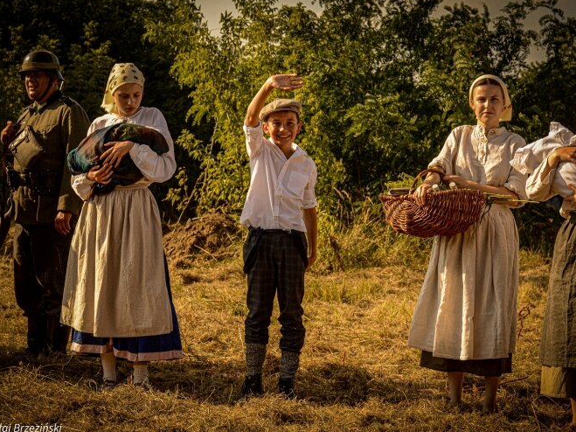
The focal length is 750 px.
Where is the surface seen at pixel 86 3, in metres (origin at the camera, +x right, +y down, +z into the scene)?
(-3.88, -4.07, 14.30)

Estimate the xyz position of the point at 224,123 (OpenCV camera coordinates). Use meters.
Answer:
(-0.82, -1.19, 9.63)

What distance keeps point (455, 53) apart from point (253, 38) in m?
3.00

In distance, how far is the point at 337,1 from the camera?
39.3ft

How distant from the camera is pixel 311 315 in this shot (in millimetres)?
7124

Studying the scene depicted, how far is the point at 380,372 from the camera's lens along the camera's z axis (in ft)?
18.1

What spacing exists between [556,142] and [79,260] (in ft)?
10.00

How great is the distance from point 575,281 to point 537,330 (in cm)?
248

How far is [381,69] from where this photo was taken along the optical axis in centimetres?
1151

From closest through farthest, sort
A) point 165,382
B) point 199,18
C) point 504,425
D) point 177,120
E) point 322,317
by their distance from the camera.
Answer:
point 504,425, point 165,382, point 322,317, point 199,18, point 177,120

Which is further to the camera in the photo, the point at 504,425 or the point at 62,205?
the point at 62,205

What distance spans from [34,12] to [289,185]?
1063 centimetres

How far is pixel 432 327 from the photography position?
4.68 metres

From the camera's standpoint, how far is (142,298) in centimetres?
472

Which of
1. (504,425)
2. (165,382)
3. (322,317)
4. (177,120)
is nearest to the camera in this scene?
(504,425)

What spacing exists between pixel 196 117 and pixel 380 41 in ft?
11.0

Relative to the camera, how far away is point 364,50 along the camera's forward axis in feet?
36.9

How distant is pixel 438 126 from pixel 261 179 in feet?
20.8

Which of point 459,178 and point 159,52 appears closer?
point 459,178

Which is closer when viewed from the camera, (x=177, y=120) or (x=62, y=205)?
(x=62, y=205)

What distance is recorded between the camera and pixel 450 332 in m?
4.59

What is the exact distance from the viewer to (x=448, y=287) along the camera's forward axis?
464 centimetres

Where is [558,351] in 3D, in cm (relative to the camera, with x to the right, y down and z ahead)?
(156, 78, 430)
